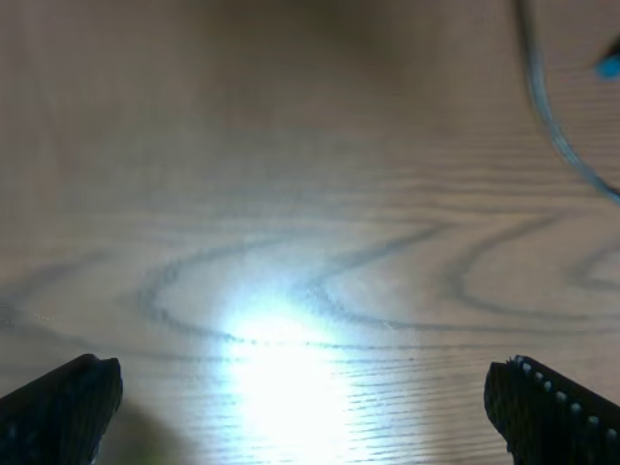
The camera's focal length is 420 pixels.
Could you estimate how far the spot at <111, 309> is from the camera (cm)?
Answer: Depth: 26.9 centimeters.
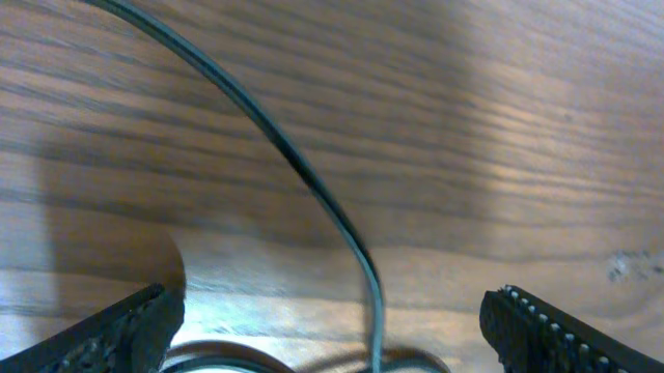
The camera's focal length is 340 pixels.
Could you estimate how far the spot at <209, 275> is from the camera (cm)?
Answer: Depth: 10.3 centimeters.
